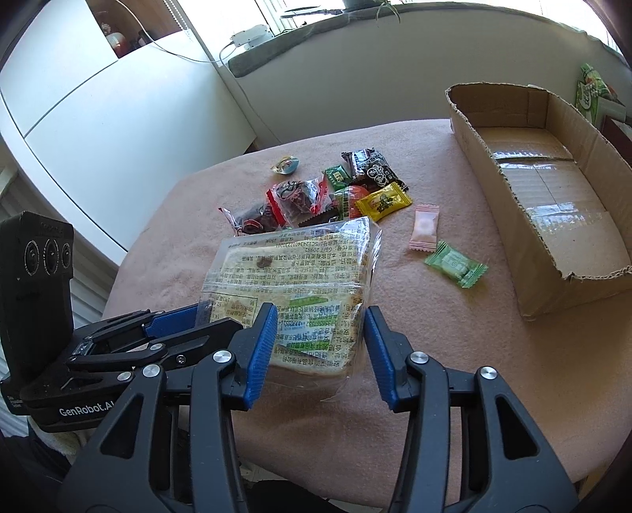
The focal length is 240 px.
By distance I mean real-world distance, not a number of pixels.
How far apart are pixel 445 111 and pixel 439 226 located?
2.036ft

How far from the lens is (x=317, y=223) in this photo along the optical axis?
0.23m

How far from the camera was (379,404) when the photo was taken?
127 millimetres

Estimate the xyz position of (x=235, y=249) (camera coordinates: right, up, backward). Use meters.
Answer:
(-0.057, 0.000, -0.162)

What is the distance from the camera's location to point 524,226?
0.323ft

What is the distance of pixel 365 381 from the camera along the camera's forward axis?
140 millimetres

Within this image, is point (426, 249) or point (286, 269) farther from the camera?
point (426, 249)

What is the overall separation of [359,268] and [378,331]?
0.108ft

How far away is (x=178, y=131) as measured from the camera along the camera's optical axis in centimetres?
53.4

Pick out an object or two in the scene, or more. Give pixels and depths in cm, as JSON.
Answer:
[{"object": "yellow packet", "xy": [383, 201], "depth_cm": 21.5}, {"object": "empty open cardboard box", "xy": [494, 190], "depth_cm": 14.3}, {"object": "pink candy", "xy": [425, 229], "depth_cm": 18.7}, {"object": "green candy", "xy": [456, 266], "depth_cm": 15.6}, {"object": "bread bag", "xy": [292, 272], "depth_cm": 13.2}]

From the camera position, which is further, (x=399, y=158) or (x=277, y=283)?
(x=399, y=158)

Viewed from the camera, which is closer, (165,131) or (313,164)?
(313,164)

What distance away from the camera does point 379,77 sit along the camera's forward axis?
0.55 metres

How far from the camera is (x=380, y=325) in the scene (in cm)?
9.9

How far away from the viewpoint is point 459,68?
1.460 feet

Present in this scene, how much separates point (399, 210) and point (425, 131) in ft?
0.48

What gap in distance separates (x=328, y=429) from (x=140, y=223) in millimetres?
566

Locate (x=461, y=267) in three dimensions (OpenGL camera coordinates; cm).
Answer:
(10.3, -1.3, -15.4)
